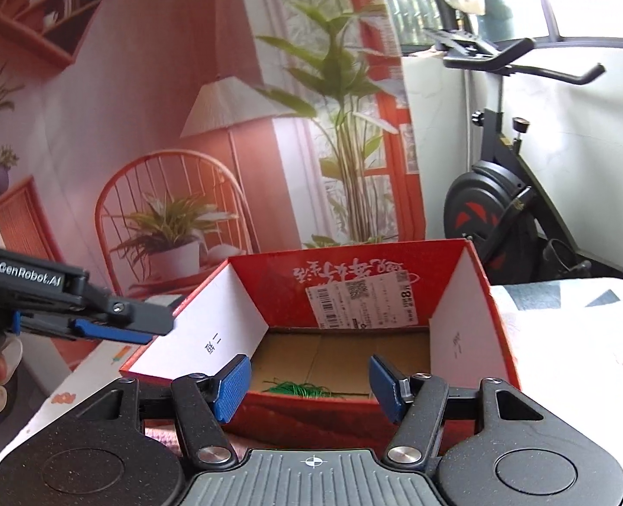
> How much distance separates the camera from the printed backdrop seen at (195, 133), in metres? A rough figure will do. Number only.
0.72
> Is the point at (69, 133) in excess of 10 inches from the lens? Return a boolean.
true
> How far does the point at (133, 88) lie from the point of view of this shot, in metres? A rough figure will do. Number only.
0.63
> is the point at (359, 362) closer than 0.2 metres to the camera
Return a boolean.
false
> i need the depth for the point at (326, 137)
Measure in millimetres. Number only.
799
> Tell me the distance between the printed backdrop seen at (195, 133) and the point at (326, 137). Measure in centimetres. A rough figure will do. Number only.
33
